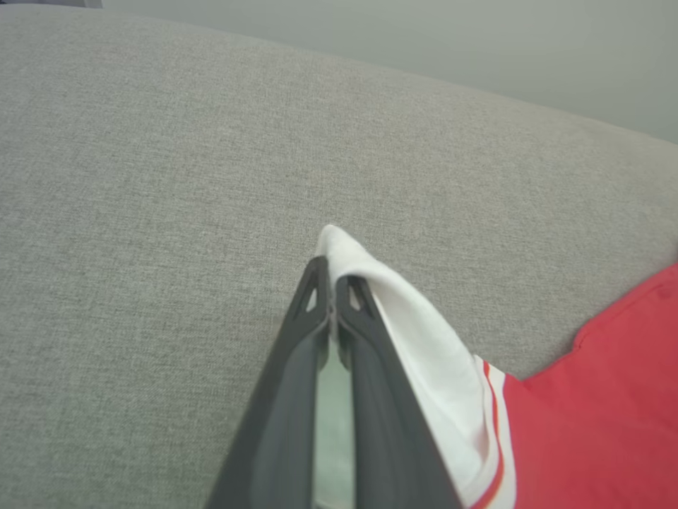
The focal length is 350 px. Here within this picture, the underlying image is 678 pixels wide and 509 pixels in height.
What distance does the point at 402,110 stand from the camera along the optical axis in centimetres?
31.0

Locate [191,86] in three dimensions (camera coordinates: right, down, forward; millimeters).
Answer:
(-114, -131, 256)

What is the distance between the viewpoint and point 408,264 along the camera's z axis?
208 millimetres

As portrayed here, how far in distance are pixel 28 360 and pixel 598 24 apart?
31.18 inches

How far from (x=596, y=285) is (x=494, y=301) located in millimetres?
87

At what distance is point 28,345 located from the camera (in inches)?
5.34

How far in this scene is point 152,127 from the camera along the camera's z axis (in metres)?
0.219

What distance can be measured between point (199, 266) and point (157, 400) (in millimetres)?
64

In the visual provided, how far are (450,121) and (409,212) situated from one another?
142 mm

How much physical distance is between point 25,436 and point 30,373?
0.94 inches

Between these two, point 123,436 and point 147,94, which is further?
point 147,94

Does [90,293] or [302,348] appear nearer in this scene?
[302,348]

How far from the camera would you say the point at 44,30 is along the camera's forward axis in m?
0.267

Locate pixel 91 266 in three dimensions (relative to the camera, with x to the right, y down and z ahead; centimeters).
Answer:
(-12.0, 0.6, 15.9)

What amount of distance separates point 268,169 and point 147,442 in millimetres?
162

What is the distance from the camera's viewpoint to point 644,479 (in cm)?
17.4

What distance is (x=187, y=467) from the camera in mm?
133

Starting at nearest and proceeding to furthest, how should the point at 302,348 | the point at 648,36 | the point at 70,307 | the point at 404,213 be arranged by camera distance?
1. the point at 302,348
2. the point at 70,307
3. the point at 404,213
4. the point at 648,36

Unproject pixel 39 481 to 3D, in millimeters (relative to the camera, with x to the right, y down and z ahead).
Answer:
(-110, 84, 117)

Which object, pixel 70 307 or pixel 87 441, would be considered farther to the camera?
pixel 70 307

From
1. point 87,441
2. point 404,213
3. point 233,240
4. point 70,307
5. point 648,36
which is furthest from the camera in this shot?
point 648,36

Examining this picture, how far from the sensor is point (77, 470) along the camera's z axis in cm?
12.2

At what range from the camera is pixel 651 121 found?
683 mm
